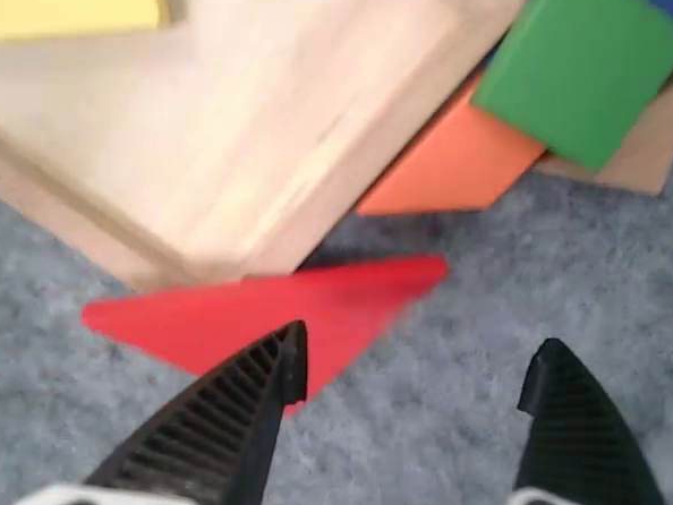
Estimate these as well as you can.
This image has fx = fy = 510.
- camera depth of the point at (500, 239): 149 mm
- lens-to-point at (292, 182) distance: 142 mm
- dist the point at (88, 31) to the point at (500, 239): 122 mm
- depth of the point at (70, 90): 136 mm
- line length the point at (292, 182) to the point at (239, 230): 21 mm
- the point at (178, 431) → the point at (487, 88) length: 97 mm
